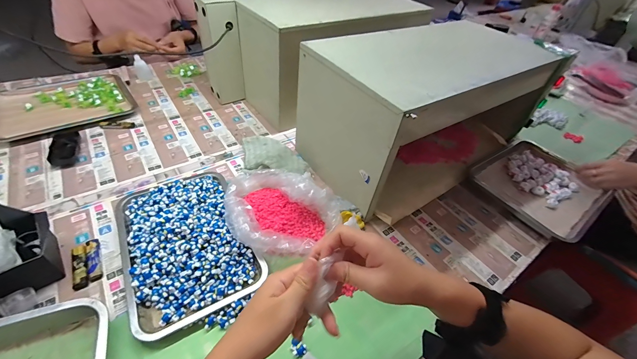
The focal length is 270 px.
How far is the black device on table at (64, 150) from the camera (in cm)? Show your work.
Endpoints: (63, 133), (63, 168)
Real size ≈ 8.5 cm
Size in pixels = 168 - 133 = 35 px
Distance = focal length × real size / size in pixels = 270 × 8.5 / 35 = 65.6 cm
